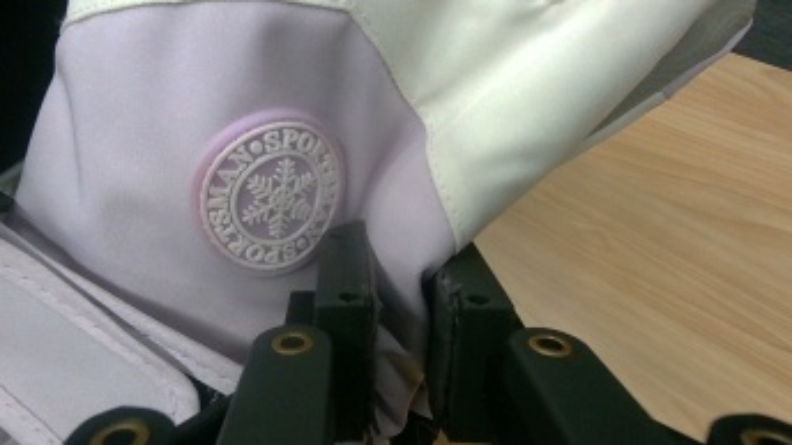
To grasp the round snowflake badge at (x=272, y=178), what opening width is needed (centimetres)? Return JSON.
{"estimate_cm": 2.5}

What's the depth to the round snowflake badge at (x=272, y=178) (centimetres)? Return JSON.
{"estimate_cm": 9.1}

